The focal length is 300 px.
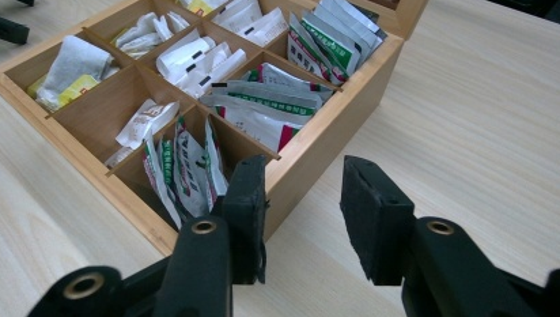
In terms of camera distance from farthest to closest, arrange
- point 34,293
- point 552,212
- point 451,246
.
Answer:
point 552,212 → point 34,293 → point 451,246

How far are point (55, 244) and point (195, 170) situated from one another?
0.133 m

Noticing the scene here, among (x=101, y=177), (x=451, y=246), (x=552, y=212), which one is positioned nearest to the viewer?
(x=451, y=246)

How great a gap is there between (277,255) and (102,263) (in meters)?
0.130

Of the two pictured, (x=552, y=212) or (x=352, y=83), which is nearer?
(x=352, y=83)

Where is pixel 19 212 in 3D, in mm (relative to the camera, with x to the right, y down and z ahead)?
(-211, 44, 236)

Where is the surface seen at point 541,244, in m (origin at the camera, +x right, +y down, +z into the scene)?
(0.196, 0.064, 0.221)

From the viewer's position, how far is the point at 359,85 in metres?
0.207

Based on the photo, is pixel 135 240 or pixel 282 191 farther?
pixel 135 240

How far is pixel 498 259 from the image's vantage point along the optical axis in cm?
21.5

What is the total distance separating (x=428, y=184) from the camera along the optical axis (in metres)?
0.248

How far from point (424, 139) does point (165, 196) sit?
231 mm

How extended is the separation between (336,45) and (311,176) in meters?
0.099

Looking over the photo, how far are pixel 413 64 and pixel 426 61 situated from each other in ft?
0.052

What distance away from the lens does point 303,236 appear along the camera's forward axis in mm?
224

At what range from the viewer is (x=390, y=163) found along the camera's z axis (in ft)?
0.848

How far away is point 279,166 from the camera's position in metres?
0.171

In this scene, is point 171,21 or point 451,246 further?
point 171,21

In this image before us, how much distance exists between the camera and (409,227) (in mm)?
73

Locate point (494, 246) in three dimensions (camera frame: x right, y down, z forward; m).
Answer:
(0.160, 0.066, 0.220)

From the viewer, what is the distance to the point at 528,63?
1.082 feet

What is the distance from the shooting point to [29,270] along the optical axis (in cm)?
21.2

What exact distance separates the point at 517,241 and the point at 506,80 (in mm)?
183
